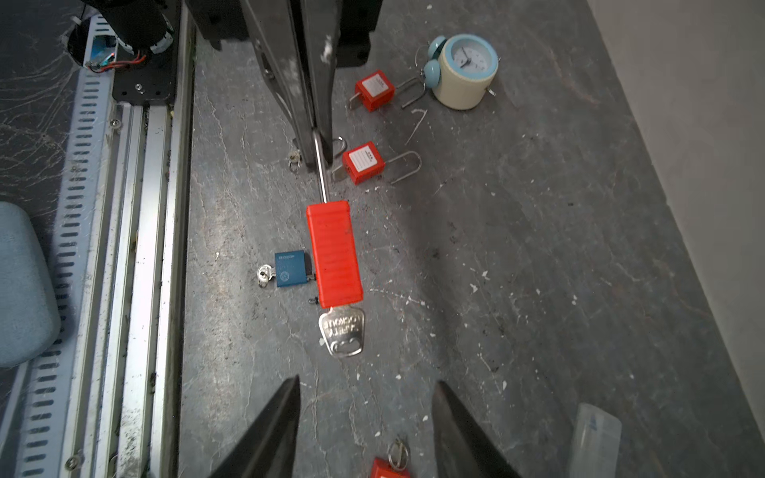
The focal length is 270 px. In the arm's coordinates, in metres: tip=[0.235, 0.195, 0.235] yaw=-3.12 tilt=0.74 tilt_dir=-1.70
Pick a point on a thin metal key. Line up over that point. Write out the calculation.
Thin metal key: pixel (341, 322)
Going straight down, the gripper lands at: (337, 337)
Gap right in the image ≈ -0.007 m
Gap up in the image ≈ 0.020 m
Image right, in the arm's axes = (cos(yaw), sin(yaw)) = (cos(-3.12), sin(-3.12)) = (-1.000, -0.022)
Image up, in the arm's axes = (-sin(yaw), cos(yaw)) = (0.022, -1.000)
Move = gap right × image right + gap up × image up = -0.007 × (-1.000, -0.022) + 0.020 × (0.022, -1.000) = (0.007, -0.020) m
New position = tip + move = (0.235, 0.195) + (0.007, -0.020) = (0.242, 0.175) m
Length of the move = √(0.007² + (-0.020)²) = 0.021 m
Lined up before the move (within 0.02 m)? 0.021 ≥ 0.02, so no
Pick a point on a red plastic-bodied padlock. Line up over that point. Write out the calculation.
Red plastic-bodied padlock: pixel (375, 90)
Going straight down, the gripper lands at: (337, 337)
Gap right in the image ≈ 0.047 m
Gap up in the image ≈ 0.313 m
Image right, in the arm's axes = (cos(yaw), sin(yaw)) = (cos(-3.12), sin(-3.12)) = (-1.000, -0.022)
Image up, in the arm's axes = (-sin(yaw), cos(yaw)) = (0.022, -1.000)
Move = gap right × image right + gap up × image up = 0.047 × (-1.000, -0.022) + 0.313 × (0.022, -1.000) = (-0.040, -0.314) m
New position = tip + move = (0.235, 0.195) + (-0.040, -0.314) = (0.195, -0.119) m
Length of the move = √((-0.040)² + (-0.314)²) = 0.317 m
Lined up before the move (within 0.02 m)? 0.317 ≥ 0.02, so no
